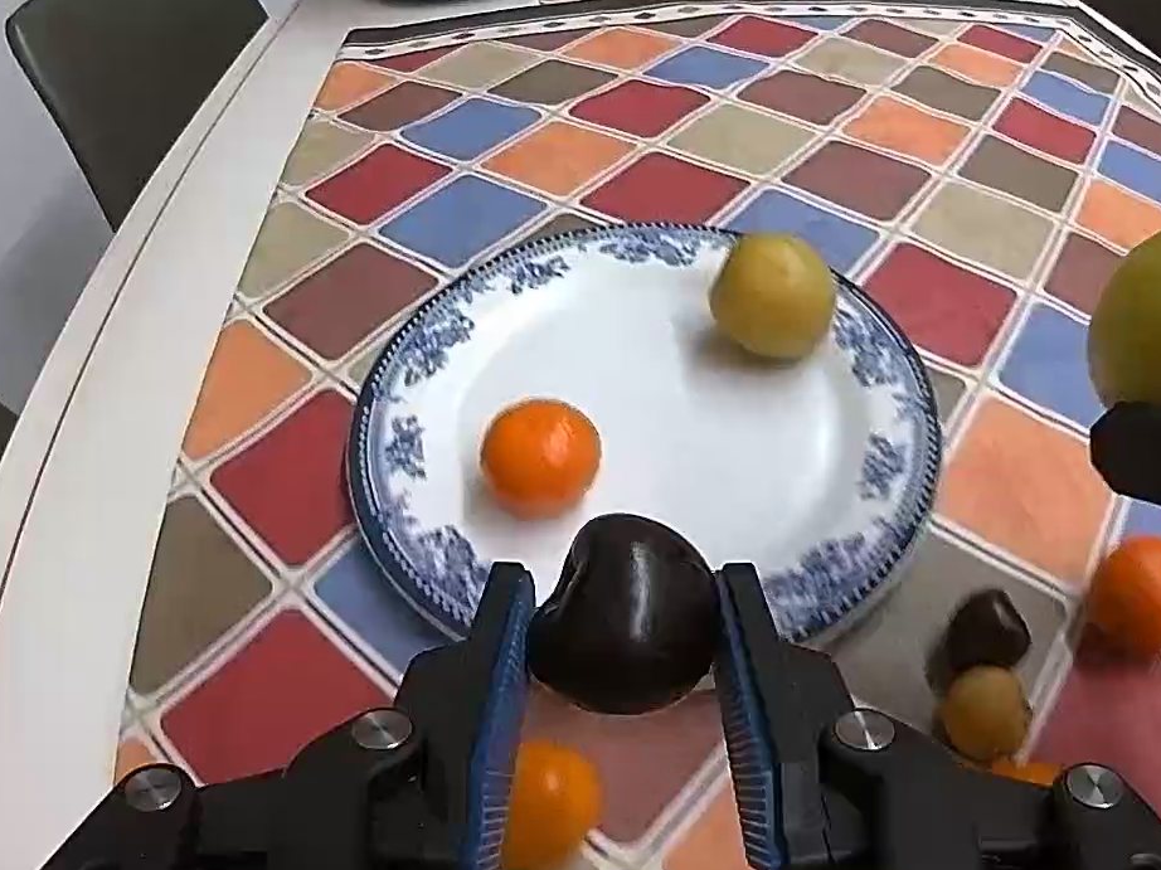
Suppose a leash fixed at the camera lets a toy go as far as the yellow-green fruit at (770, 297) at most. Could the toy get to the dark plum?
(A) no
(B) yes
B
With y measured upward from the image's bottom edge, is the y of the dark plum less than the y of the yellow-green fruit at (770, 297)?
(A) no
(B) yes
B
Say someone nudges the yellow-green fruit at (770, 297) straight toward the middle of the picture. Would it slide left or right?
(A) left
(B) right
A
